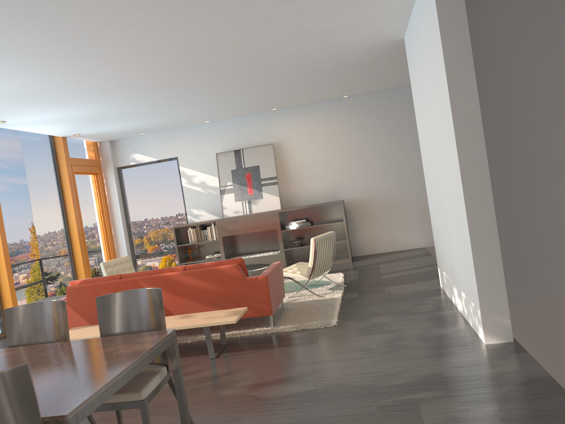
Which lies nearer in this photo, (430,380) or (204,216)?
(430,380)

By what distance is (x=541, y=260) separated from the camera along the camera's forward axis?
15.9ft

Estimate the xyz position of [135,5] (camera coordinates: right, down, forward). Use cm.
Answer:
(-119, -163, 396)

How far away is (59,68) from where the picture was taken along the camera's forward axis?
17.1 feet

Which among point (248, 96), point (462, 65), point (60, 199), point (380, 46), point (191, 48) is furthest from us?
point (60, 199)

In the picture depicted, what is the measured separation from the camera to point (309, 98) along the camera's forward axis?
9.15 m

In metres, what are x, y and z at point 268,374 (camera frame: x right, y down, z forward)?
(-0.12, 1.38, 4.05)

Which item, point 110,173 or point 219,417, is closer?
point 219,417

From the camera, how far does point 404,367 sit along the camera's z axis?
3746mm

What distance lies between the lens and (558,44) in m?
4.73

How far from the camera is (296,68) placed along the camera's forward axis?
22.2 ft

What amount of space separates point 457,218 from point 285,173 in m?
5.85

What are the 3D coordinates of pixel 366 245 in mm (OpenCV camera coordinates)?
(1679, 762, 9765)

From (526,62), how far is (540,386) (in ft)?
10.3

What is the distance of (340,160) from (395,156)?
3.53ft

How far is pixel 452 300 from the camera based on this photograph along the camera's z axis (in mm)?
5364

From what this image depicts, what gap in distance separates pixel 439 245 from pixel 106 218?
282 inches

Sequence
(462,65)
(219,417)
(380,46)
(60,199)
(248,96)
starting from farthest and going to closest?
(60,199) → (248,96) → (380,46) → (462,65) → (219,417)

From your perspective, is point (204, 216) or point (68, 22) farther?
point (204, 216)

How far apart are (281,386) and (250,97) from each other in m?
5.56

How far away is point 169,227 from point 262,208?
2.23 meters

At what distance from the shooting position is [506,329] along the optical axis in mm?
3941

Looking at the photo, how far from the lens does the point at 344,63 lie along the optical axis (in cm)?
690
